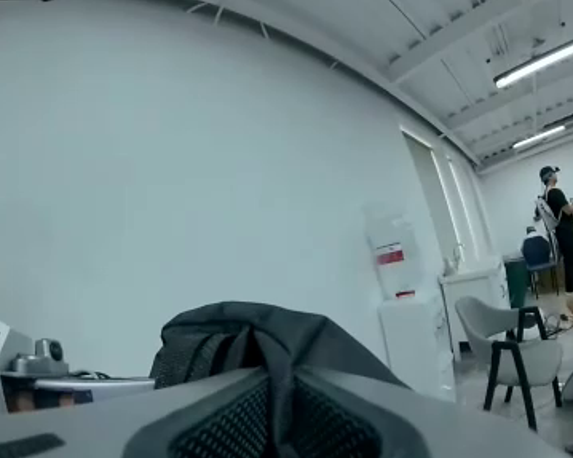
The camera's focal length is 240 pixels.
which one is more distant the spot @ (393, 259) or the spot at pixel (157, 331) the spot @ (393, 259)
How far apart, point to point, are the spot @ (393, 259) and the spot at pixel (444, 302)? 111cm
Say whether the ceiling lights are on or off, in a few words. switched on
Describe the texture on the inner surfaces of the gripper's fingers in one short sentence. They are black with a fine, bumpy grid-like texture.
Please tell me the depth of the spot at pixel (118, 42) as seen from the camera. 80cm
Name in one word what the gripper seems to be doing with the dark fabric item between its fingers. Grasping
What depth would a depth sensor at the camera report for the spot at pixel (316, 165)? 131cm
